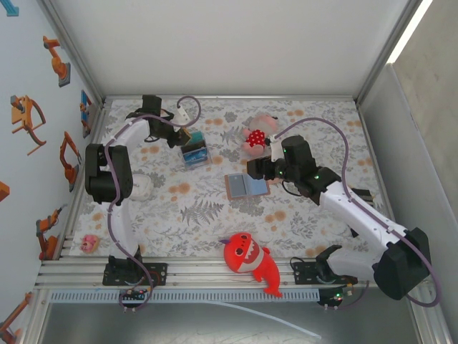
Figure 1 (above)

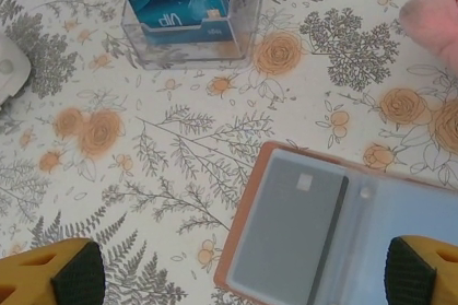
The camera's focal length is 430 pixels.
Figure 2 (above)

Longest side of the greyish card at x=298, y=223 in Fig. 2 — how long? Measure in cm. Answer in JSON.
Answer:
{"value_cm": 9.1}
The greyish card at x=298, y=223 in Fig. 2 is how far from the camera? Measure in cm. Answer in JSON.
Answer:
{"value_cm": 27.7}
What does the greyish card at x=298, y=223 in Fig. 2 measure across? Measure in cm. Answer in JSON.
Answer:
{"value_cm": 5.5}
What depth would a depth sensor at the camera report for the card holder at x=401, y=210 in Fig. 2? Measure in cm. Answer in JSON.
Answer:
{"value_cm": 25.4}
